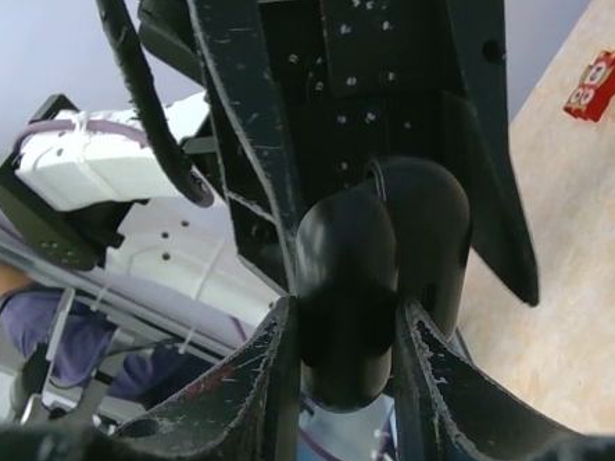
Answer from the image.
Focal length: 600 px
Q1. When you look at this photo, can you tell me which of the two, point column 353, row 390 or point column 379, row 53, is positioned farther away from the camera that took it?
A1. point column 379, row 53

Q2. When you look at this photo, can you tell me which of the two, point column 422, row 117 or point column 168, row 47, is positioned farther away from the camera that took it?
A2. point column 168, row 47

Q3. When you look at this photo, can you tell me which of the two, point column 340, row 128 or point column 432, row 392, is positioned farther away from the camera that took it?
A3. point column 340, row 128

Q4. How far back from the lens is point column 512, row 70?
A4. 0.795 m

